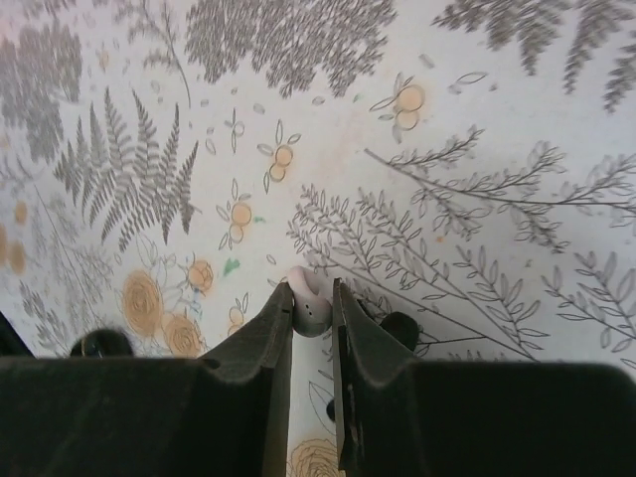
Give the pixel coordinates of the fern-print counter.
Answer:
(447, 149)

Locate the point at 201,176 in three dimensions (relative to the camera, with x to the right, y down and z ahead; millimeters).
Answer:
(-62, -35, 206)

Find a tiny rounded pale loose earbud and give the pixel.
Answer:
[310, 316]

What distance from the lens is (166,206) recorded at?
222mm

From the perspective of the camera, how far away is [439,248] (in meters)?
0.142

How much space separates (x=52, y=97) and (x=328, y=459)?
0.311 metres

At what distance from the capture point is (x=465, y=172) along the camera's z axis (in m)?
0.136

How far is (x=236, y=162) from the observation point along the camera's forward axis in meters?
0.193

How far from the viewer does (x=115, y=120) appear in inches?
9.67

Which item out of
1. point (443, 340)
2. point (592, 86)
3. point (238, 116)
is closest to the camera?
point (592, 86)

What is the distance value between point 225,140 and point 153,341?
12.7cm

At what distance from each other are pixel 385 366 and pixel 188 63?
199mm

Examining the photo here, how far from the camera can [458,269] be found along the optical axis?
5.44 inches

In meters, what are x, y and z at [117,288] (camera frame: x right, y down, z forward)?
(-0.129, 0.030, 0.250)

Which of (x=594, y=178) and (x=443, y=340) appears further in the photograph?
(x=443, y=340)

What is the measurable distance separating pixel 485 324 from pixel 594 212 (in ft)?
0.160

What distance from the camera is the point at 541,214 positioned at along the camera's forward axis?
12.4 cm

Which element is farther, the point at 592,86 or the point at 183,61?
the point at 183,61

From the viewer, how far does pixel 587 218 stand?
0.118 metres
